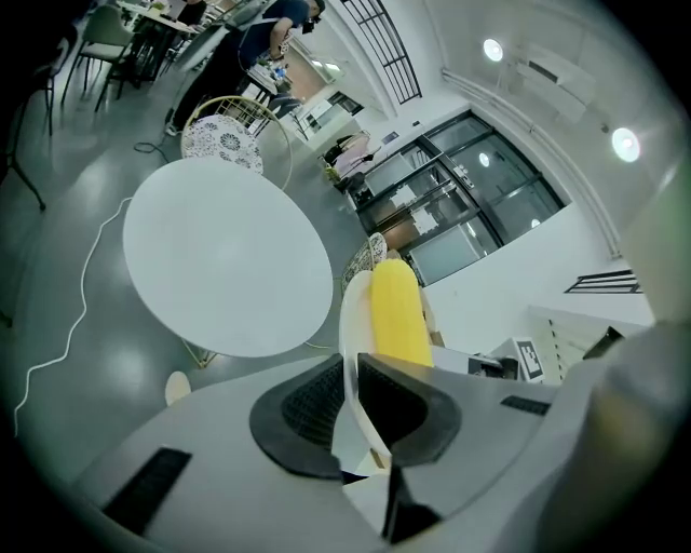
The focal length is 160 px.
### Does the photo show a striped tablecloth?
No

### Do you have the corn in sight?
Yes

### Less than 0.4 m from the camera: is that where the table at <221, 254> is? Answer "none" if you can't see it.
Yes

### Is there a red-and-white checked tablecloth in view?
No

